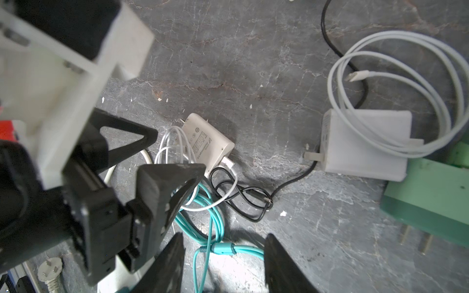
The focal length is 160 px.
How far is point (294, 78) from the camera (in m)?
0.17
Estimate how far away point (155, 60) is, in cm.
24.8
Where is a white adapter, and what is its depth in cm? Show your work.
Pixel: (212, 147)
Edges: (182, 130), (220, 160)
Size in the image = sqrt((220 - 182)^2 + (160 - 130)^2) = 48 px
Actual size ≈ 5.7 cm
Depth = focal length * actual size / size in the image = 160 * 5.7 / 48 = 19.0 cm
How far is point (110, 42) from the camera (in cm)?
7.6
